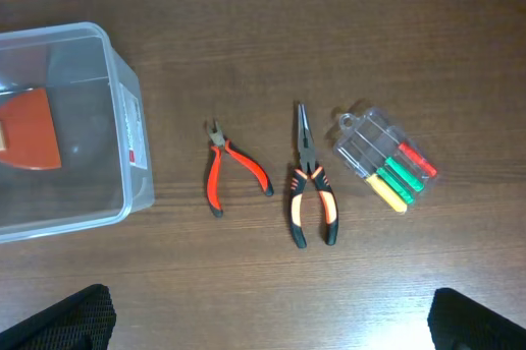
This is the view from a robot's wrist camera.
(1) can u tell if the pliers located at (216, 135) is left or right of gripper
Answer in a sentence.
Solution: To reach the pliers located at (216, 135), the hand has to go left.
(2) Test item: indicate whether the screwdriver pack is located left or right of the gripper. Answer in a sentence.
Solution: The screwdriver pack is positioned to the gripper's right.
(3) If I'm looking through this camera, how far away is the pliers located at (216, 135), in inches? Roughly is fine. Answer in a sentence.
Solution: The camera's distance to the pliers located at (216, 135) comes out to 15 inches.
(4) Along the approach direction, how far is the screwdriver pack past the fingertips, in inches? Roughly is fine. Answer in a sentence.
Solution: The remaining forward travel before the fingers are even with the screwdriver pack is 12 inches.
